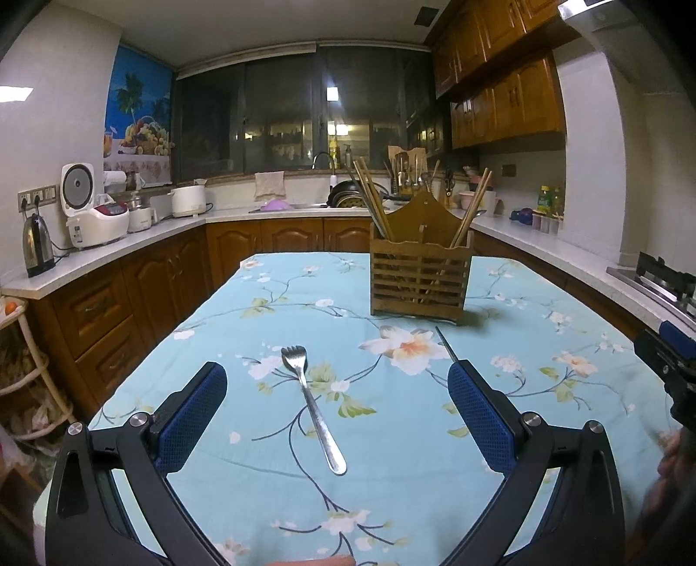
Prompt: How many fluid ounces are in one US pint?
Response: 16 fluid ounces

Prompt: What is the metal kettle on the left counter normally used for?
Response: Boiling water

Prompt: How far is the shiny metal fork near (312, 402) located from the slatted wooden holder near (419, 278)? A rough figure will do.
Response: Roughly 228 mm

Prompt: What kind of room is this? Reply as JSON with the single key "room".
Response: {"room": "kitchen"}

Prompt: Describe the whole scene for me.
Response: A table with a light blue floral cloth stands in the middle, holding a metal fork and a slatted wooden holder with chopsticks in it. Behind it, brown wooden cabinets and pale counters with appliances run around the room beneath dark windows. Two black gripper fingers with blue pads reach in from the bottom of the view.

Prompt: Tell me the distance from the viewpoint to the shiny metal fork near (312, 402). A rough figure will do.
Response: Roughly 239 mm

